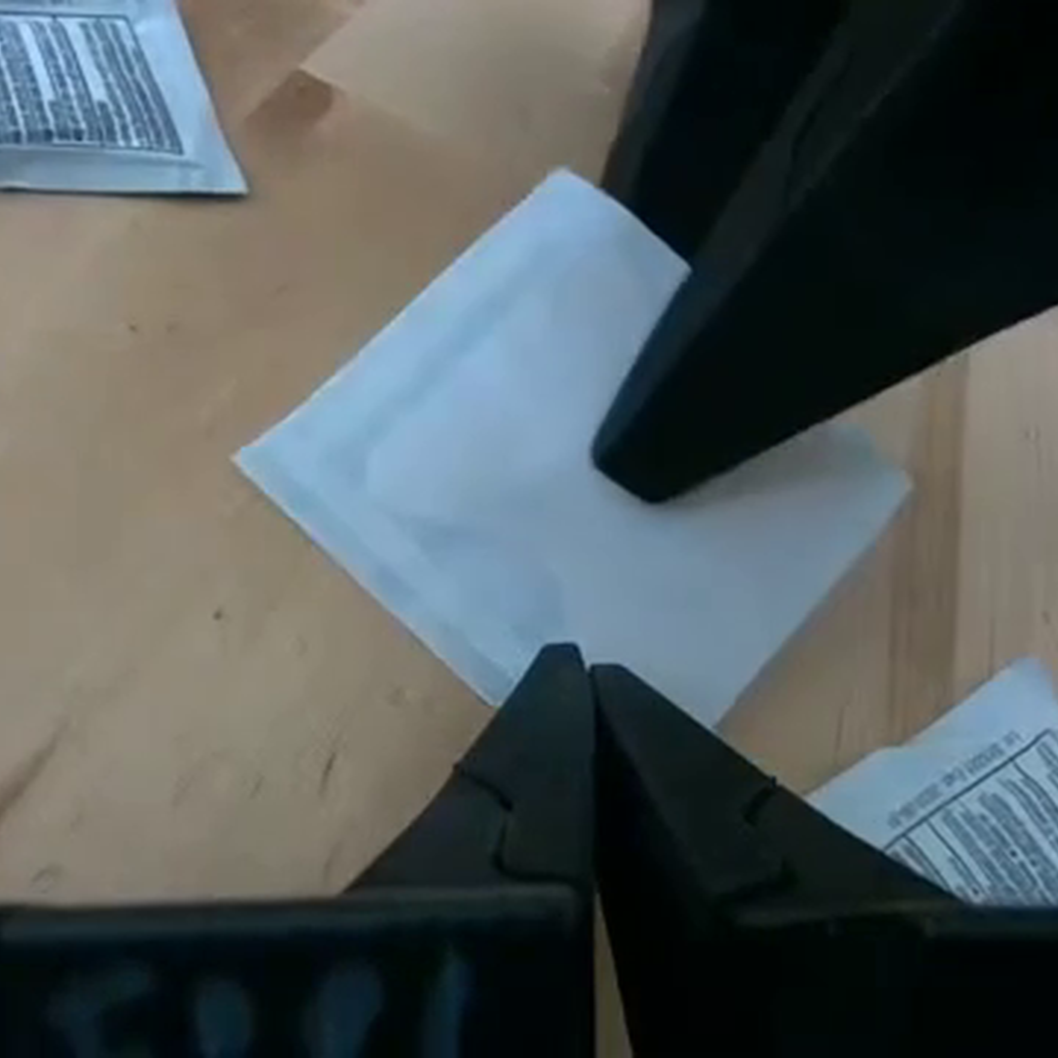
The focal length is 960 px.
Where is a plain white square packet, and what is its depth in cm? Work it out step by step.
Pixel: (571, 483)
Edge pixels: (403, 311), (771, 658)
Apparent size = √((771 - 403)² + (658 - 311)²) = 506 px
Actual size ≈ 6.9 cm
Depth = focal length × actual size / apparent size = 960 × 6.9 / 506 = 13.1 cm
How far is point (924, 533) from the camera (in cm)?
14.6
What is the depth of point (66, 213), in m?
0.124
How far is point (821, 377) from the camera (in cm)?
11.1
